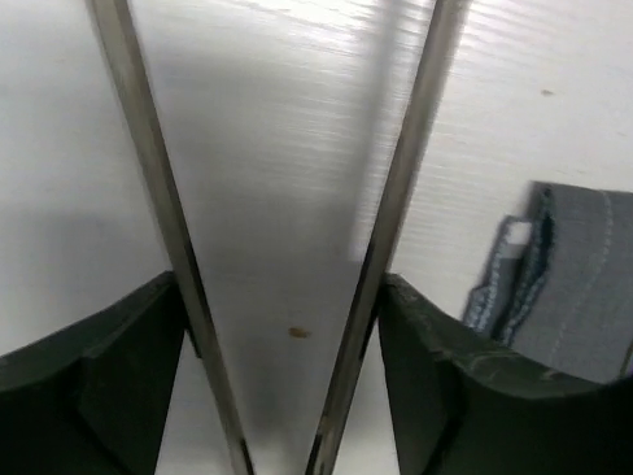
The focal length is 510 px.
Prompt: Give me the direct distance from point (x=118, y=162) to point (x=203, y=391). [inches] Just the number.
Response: 3.0

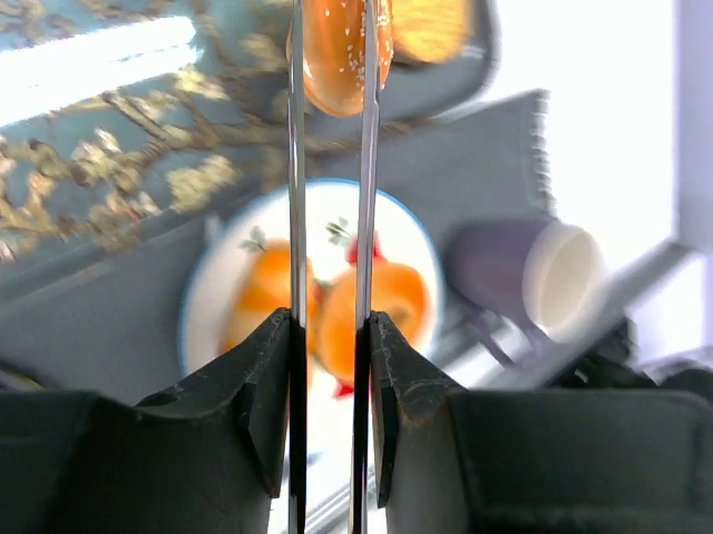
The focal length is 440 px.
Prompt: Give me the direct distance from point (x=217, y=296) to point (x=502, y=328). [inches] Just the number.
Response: 11.5

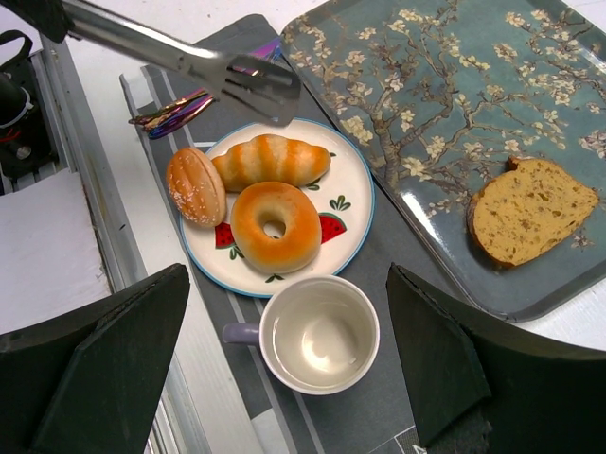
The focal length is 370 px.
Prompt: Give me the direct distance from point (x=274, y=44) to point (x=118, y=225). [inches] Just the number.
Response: 11.9

